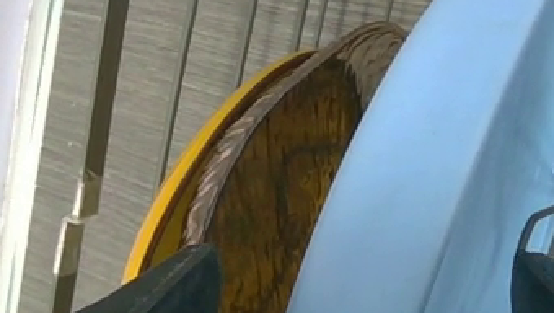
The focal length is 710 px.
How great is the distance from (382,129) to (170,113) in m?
0.285

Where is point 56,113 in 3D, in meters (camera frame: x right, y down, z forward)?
(-0.125, -0.025, 0.427)

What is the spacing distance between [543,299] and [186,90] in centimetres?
28.4

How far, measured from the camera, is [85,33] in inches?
16.27

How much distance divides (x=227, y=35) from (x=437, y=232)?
11.13 inches

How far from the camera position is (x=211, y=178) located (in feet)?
0.601

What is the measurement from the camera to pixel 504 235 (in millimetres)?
203

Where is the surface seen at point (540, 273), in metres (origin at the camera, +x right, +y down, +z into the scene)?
(0.047, 0.021, 0.119)

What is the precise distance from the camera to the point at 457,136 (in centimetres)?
9.3

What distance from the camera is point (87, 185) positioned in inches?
16.34

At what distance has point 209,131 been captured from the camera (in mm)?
205

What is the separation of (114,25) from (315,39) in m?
0.127

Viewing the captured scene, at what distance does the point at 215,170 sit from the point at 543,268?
90 millimetres

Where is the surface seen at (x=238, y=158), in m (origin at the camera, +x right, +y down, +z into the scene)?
(-0.009, 0.001, 0.184)

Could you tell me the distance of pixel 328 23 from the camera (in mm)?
331

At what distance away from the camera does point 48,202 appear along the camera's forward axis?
0.432 m

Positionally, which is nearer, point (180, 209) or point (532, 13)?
point (532, 13)

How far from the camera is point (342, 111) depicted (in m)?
0.245

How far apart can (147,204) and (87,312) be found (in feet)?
0.942
